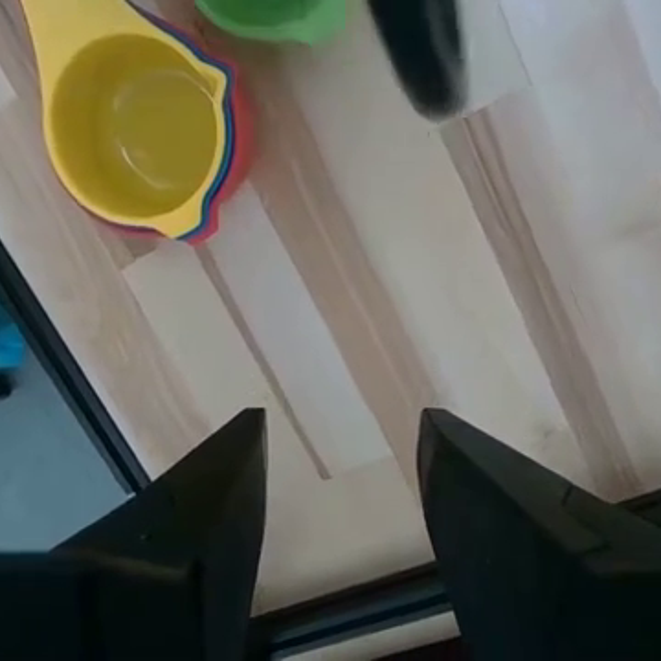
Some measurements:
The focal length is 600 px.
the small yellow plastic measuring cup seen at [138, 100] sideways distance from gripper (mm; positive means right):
-80
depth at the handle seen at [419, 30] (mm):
258
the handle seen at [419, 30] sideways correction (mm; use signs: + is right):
44
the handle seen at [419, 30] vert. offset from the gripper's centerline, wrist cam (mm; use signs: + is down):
-88
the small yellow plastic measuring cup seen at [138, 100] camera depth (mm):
267
